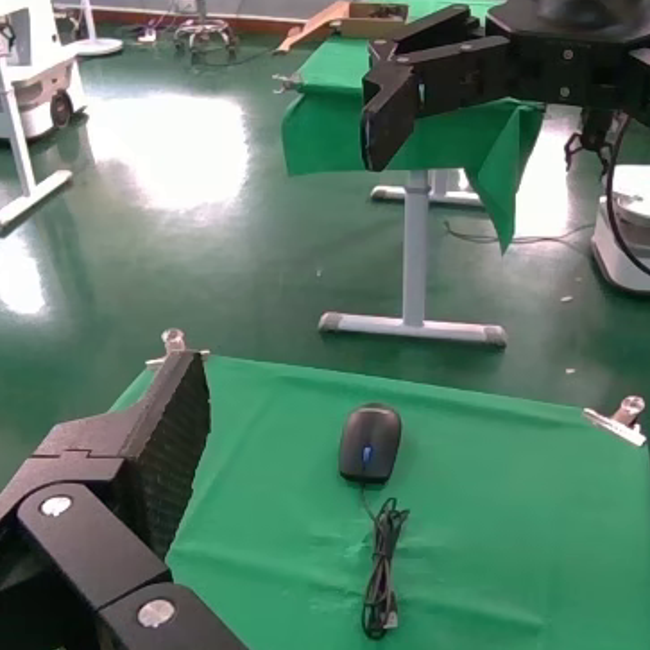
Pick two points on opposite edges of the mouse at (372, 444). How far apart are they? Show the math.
Physical size ≈ 6.0 cm
Opposite edges: (340, 441), (397, 448)
Size in pixels = √((397 − 340)² + (448 − 441)²) = 57 px
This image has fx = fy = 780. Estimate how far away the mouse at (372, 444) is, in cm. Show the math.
Distance = focal length × physical size / size in pixels = 780 × 6.0 / 57 = 82.1 cm
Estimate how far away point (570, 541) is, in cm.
74.9
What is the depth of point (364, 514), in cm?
76.7
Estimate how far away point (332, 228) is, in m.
3.195
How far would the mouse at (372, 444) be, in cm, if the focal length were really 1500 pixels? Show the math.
Distance = focal length × physical size / size in pixels = 1500 × 6.0 / 57 = 157.9 cm
